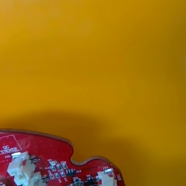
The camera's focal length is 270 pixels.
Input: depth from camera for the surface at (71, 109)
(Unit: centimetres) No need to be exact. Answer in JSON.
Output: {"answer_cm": 12}
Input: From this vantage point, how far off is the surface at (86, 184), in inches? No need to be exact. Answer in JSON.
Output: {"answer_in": 4}
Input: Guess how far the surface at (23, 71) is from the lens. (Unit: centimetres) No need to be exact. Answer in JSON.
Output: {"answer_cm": 11}
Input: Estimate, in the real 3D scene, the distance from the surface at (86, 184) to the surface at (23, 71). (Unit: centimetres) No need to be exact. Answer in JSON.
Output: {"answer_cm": 5}
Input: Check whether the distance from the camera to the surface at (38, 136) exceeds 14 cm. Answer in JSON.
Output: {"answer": false}
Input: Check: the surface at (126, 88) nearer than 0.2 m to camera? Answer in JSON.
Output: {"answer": true}
